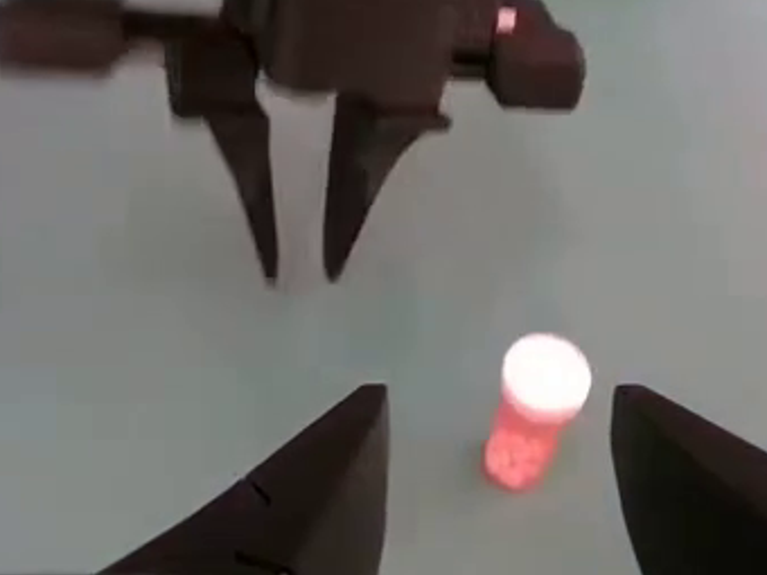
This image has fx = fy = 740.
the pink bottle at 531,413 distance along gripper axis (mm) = 87
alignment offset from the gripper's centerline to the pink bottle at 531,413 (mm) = right by 12 and down by 45
